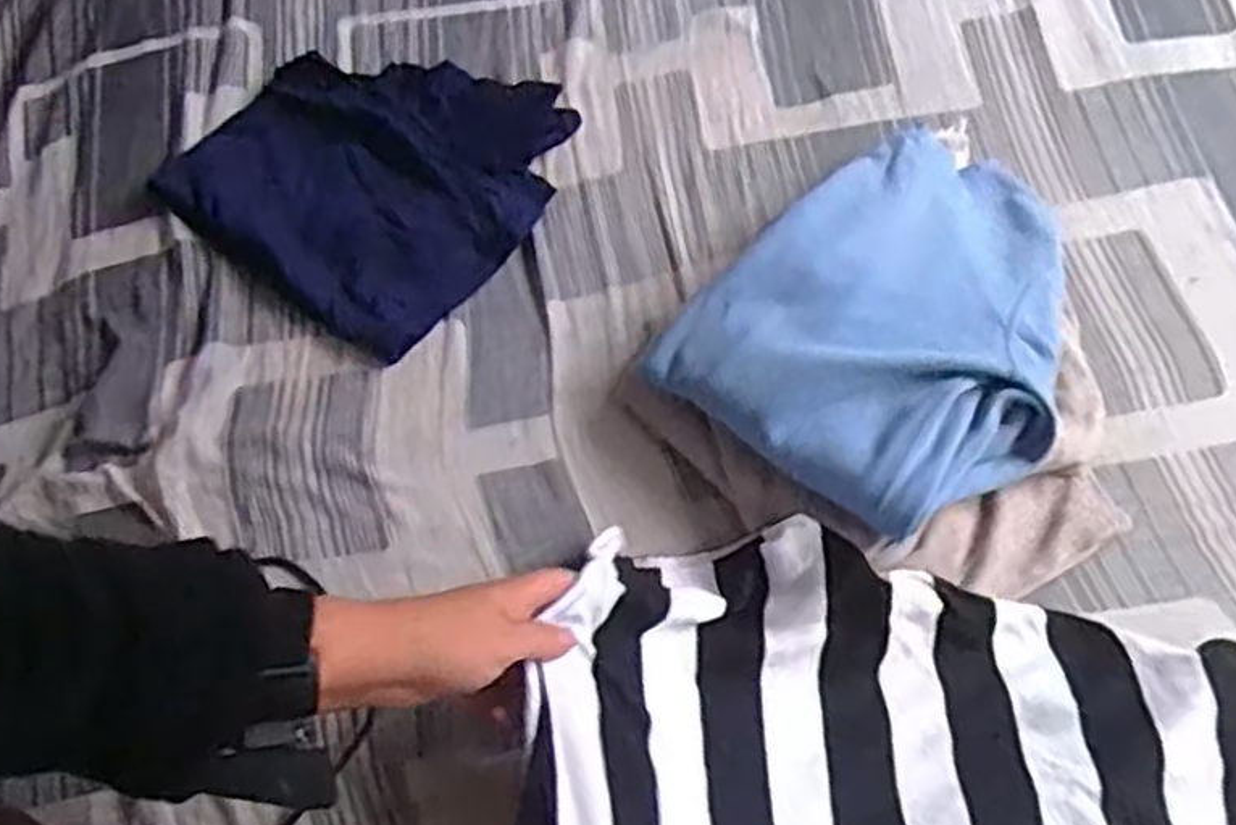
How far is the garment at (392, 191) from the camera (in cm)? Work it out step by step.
Edge pixels: (545, 81), (337, 341)
True size ≈ 25.5 cm
Size in pixels = √((545 - 337)² + (341 - 81)²) = 333 px
Focal length ≈ 1060 px
Depth = focal length × true size / size in pixels = 1060 × 25.5 / 333 = 81.2 cm
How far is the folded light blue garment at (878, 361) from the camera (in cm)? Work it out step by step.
Edge pixels: (758, 460), (1038, 196)
True size ≈ 26.2 cm
Size in pixels = √((1038 - 758)² + (460 - 196)²) = 385 px
Depth = focal length × true size / size in pixels = 1060 × 26.2 / 385 = 72.1 cm
